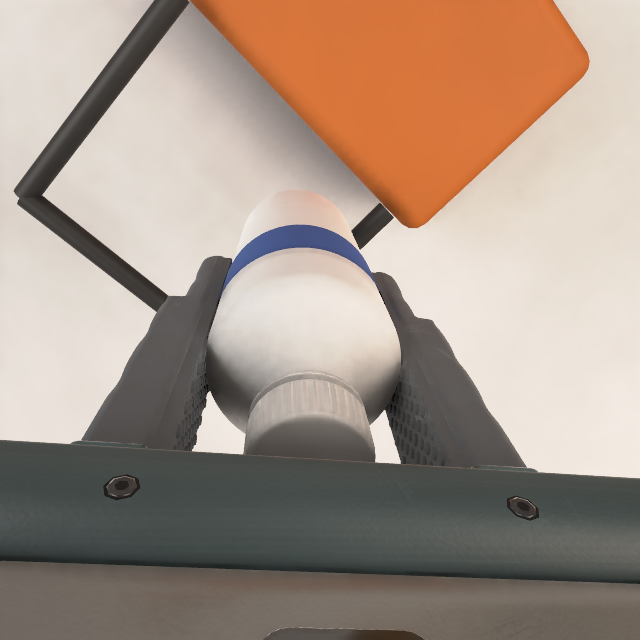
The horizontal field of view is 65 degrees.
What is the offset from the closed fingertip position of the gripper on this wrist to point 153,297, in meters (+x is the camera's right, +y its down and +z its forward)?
(-0.086, -0.001, 0.078)

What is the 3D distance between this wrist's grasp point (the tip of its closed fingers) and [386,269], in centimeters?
20.0

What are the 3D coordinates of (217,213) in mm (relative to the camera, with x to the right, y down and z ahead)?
(-77, -79, 371)

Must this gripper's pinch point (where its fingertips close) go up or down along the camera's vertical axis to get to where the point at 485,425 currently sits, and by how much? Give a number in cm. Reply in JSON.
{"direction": "down", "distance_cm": 3.6}

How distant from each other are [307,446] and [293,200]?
14.0 cm

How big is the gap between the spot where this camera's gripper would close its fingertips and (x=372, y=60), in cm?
13.3

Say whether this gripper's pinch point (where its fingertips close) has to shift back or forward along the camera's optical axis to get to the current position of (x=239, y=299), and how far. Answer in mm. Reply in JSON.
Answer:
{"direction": "back", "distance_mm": 78}

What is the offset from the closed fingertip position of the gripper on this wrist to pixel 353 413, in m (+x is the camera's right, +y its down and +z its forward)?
(0.016, 0.031, -0.104)

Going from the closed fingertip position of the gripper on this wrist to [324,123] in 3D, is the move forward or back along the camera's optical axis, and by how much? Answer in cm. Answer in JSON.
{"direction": "forward", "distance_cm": 5.7}

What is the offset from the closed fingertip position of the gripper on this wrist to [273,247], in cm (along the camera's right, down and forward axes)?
(-0.5, -1.1, -5.3)

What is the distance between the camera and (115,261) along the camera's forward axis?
27.7 cm

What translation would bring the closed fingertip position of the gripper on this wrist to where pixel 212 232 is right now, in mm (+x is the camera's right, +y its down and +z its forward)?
(-72, -54, 169)

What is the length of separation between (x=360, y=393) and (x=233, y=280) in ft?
0.176

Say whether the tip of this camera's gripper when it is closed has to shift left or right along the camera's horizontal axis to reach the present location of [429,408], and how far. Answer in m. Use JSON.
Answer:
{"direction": "right", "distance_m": 0.035}

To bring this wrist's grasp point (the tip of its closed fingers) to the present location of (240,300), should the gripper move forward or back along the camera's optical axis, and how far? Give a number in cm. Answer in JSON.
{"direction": "back", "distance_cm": 7.8}

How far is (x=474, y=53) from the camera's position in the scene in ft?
0.832

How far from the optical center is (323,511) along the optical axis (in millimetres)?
69

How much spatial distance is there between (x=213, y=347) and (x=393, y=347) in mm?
48

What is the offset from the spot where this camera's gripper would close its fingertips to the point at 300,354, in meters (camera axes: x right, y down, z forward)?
(0.005, 0.020, -0.087)

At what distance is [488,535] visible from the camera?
69 millimetres
